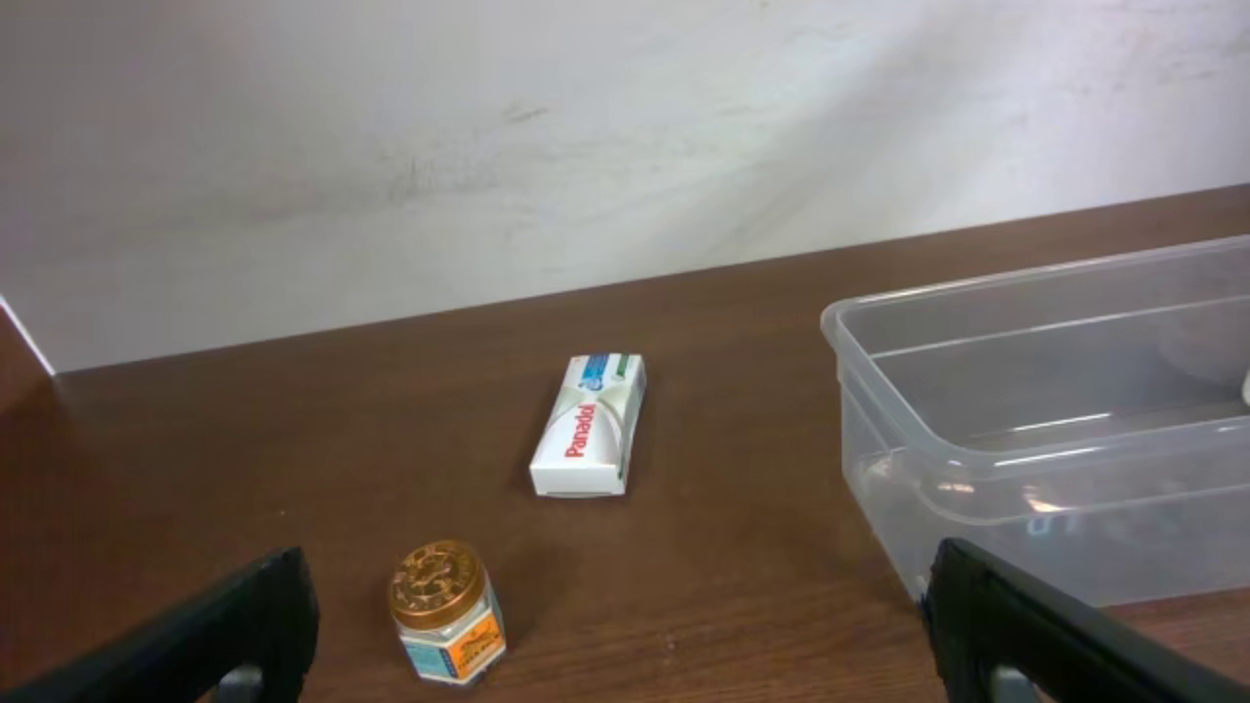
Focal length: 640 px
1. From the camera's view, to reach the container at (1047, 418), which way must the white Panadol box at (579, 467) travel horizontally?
Right
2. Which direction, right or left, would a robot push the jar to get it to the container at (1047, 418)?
Right
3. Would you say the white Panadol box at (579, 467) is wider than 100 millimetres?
No
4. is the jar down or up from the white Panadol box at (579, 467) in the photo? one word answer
Down
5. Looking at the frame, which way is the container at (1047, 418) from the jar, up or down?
Up
